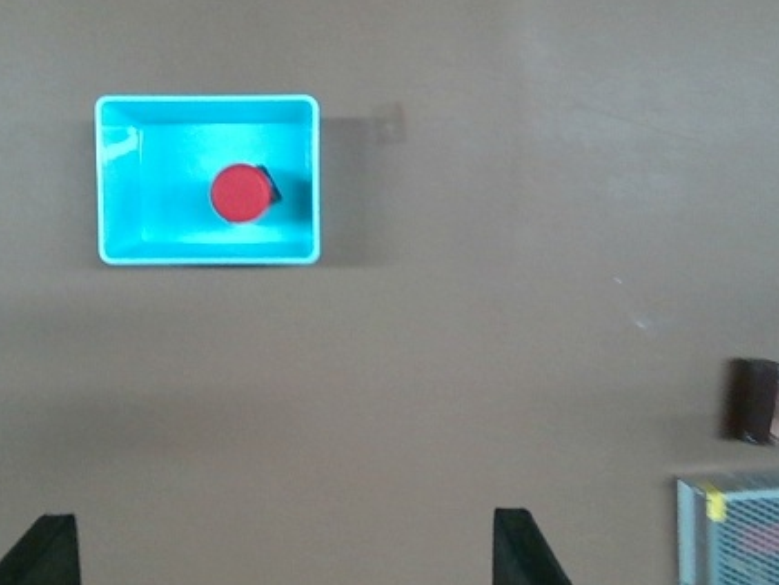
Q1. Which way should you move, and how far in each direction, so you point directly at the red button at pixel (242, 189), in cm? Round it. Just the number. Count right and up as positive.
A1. -5, 8

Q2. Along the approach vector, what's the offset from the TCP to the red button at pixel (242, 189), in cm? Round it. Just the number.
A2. 29

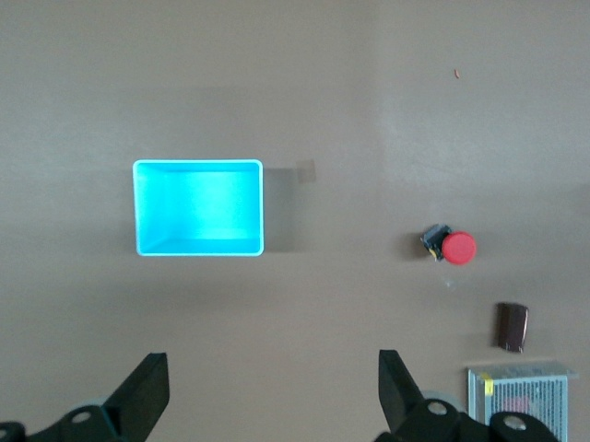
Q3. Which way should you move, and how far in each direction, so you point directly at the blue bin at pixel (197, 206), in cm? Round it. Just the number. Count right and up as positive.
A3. -12, 6

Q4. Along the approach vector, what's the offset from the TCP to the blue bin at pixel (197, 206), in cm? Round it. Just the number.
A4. 31

